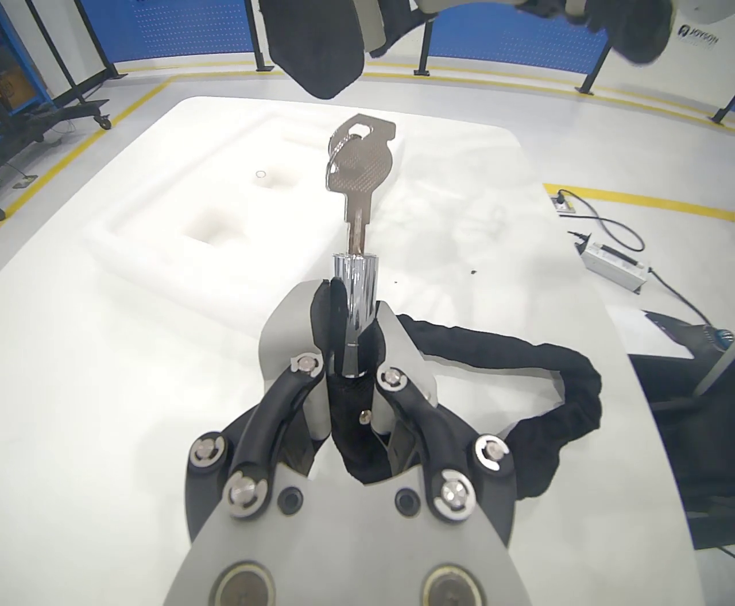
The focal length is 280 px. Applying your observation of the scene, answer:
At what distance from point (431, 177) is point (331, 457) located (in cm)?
35.2

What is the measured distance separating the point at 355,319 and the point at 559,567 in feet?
0.604

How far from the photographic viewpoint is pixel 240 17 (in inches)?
81.04

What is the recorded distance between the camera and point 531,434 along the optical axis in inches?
6.52

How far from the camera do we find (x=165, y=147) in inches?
14.70

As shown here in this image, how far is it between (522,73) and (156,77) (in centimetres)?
326.6

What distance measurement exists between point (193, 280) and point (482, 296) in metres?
0.239

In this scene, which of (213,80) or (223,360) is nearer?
(223,360)

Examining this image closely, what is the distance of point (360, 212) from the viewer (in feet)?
0.361

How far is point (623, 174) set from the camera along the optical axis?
1413 millimetres

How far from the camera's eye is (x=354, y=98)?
198.9 cm

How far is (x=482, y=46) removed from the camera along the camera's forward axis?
2069mm

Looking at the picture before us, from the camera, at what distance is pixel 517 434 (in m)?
0.167

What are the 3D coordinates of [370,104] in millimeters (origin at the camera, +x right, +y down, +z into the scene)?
(132, -1469, 1921)

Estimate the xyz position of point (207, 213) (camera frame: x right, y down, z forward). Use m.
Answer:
(-0.136, -0.089, 0.253)

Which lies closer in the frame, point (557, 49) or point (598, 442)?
point (598, 442)

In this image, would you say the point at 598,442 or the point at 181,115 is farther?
the point at 181,115

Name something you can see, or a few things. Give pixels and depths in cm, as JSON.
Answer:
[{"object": "chrome lock cylinder", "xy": [356, 286], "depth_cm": 11.3}, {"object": "key", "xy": [359, 168], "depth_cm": 10.4}]
